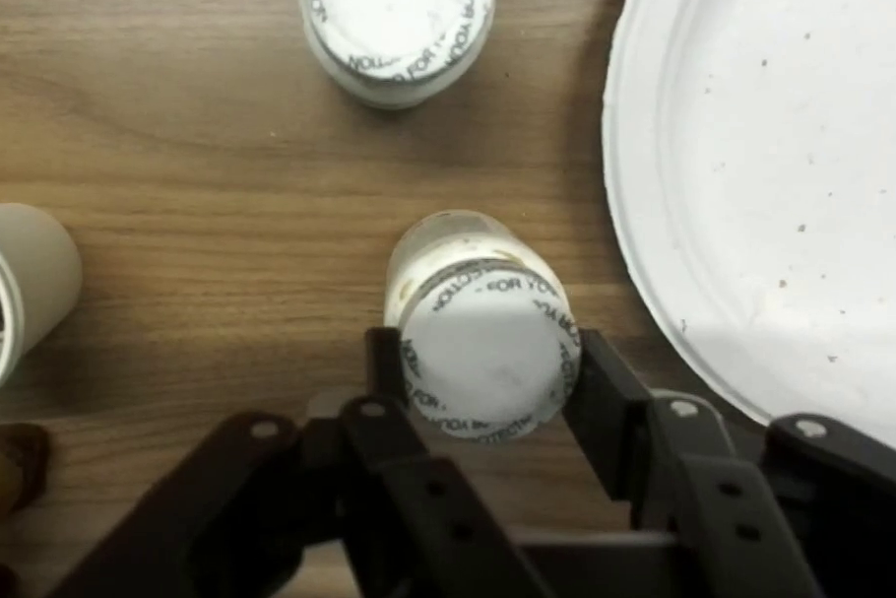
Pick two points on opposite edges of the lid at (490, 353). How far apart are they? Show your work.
Real size ≈ 4.1 cm
Edge pixels: (486, 259), (495, 441)
Size in the image = √((495 − 486)² + (441 − 259)²) = 182 px
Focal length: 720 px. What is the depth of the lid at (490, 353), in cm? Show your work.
Depth = focal length × real size / size in the image = 720 × 4.1 / 182 = 16.2 cm
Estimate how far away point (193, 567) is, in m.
0.09
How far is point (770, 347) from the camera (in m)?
0.23
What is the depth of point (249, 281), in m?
0.25
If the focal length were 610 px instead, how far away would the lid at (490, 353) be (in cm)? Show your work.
Depth = focal length × real size / size in the image = 610 × 4.1 / 182 = 13.7 cm
